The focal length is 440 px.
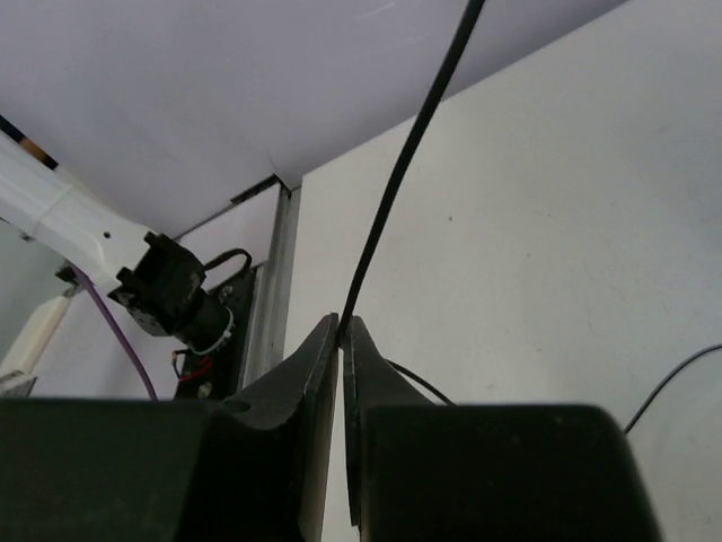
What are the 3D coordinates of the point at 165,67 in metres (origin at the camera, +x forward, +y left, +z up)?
(0.615, 0.276, 0.296)

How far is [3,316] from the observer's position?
102.3cm

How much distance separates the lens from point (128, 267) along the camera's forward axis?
419 mm

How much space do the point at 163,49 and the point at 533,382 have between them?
0.621 meters

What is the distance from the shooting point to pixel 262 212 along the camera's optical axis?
70.3 cm

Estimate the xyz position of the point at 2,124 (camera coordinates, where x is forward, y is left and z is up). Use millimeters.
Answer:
(664, 545, 232)

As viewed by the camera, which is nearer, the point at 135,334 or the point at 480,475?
the point at 480,475

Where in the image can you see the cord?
[396, 178]

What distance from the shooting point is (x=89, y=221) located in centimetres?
40.5

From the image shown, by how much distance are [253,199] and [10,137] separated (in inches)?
14.82

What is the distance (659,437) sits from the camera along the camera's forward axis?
0.252 metres

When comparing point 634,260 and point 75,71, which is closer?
point 634,260

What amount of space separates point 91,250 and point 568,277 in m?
0.416

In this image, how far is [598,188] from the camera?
388 mm

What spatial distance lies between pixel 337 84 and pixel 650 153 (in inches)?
16.67

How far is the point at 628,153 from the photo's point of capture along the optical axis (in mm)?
394

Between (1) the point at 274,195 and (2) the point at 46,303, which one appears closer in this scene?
(1) the point at 274,195

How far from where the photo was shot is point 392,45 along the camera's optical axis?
60.6 centimetres
